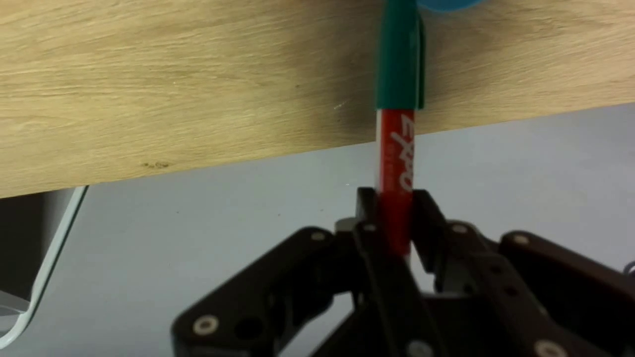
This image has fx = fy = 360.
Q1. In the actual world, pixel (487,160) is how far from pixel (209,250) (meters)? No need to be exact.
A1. 0.57 m.

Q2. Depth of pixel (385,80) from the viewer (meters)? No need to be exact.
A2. 0.16 m.

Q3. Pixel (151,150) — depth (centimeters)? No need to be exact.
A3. 34 cm.

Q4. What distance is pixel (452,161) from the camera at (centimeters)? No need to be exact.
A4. 71 cm.

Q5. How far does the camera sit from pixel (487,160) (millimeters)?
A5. 701 mm.

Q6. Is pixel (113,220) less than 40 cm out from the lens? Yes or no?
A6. No.

